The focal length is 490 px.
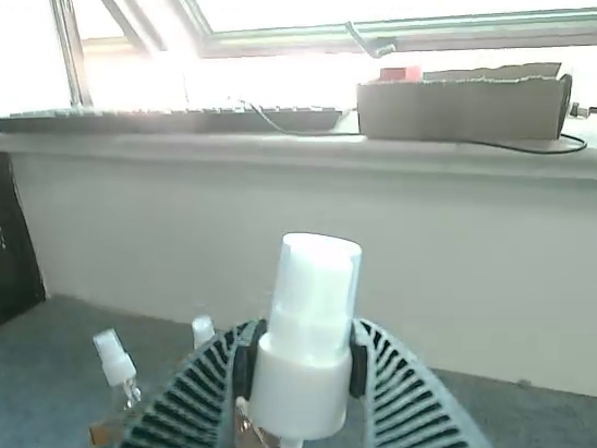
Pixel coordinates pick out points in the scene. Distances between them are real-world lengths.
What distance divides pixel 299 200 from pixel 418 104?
178 mm

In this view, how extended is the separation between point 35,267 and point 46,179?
15.6 centimetres

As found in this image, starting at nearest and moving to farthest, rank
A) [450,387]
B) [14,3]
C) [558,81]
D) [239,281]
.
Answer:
[558,81], [450,387], [239,281], [14,3]

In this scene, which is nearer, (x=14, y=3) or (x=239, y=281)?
(x=239, y=281)

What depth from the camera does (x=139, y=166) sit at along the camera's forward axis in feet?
2.038

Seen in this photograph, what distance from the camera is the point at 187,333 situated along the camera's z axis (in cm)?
66.9

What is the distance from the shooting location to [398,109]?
0.420 m

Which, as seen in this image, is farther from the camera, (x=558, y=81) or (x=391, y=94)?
(x=391, y=94)

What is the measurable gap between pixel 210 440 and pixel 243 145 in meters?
0.427

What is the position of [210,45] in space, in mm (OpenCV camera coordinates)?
(-143, -292, 823)

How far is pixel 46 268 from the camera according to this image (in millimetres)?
803

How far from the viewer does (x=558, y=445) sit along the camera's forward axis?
428 mm

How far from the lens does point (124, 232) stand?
0.683 m

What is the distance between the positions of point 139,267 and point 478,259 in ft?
1.499

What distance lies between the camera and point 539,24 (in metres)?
0.611

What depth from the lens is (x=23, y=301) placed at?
77.5 centimetres

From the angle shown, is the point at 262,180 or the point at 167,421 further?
the point at 262,180

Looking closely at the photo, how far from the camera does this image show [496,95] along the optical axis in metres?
0.376

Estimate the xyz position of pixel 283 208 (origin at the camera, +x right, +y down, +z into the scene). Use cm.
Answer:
(-1.6, -1.7, 55.0)

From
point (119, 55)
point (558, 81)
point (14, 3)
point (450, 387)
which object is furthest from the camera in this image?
point (119, 55)

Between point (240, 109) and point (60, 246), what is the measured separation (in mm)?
424

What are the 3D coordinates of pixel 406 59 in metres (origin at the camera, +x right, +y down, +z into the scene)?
(0.156, -0.236, 0.705)

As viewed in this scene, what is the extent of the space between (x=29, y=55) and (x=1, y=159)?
0.514ft
